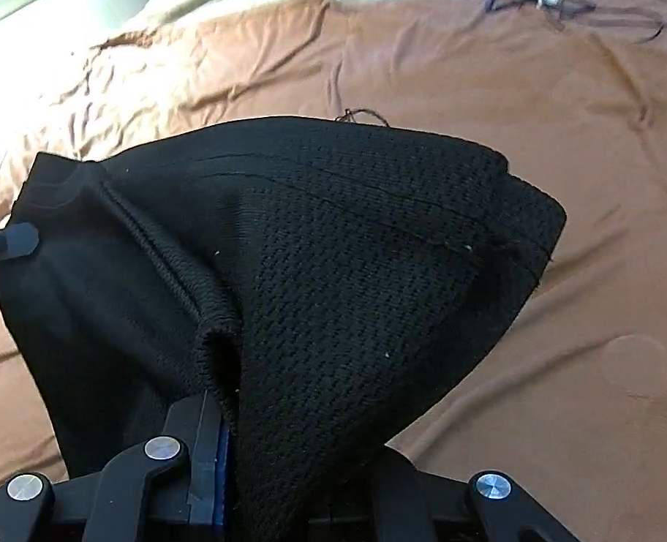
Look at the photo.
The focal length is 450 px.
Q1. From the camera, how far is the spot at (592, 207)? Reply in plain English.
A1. The spot at (592, 207) sits 35.2 cm from the camera.

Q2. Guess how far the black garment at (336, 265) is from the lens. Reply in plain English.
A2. The camera sees the black garment at (336, 265) at a depth of 8.8 cm.

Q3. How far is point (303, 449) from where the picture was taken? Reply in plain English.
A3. The distance from the camera to point (303, 449) comes out to 7.7 cm.

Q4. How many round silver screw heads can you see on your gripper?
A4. There are three round silver screw heads.

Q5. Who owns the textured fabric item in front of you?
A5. Can't tell from the photo.

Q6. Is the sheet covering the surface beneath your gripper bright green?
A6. No, it is a tan or orange-brown colour.

